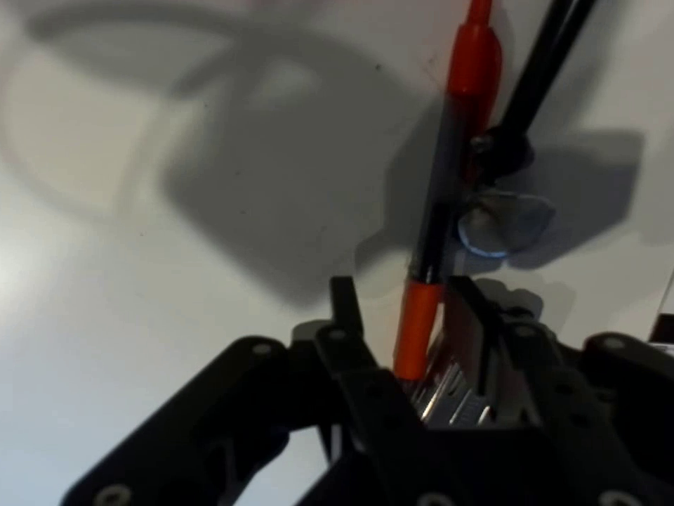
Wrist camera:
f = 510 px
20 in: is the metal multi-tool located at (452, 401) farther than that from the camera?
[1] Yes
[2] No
2
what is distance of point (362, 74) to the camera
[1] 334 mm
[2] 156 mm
2
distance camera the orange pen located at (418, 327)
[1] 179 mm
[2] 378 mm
1
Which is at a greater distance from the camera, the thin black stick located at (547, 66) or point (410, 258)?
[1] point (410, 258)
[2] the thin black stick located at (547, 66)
1
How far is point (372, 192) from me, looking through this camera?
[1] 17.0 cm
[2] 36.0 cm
1
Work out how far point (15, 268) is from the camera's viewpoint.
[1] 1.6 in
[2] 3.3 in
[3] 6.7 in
3
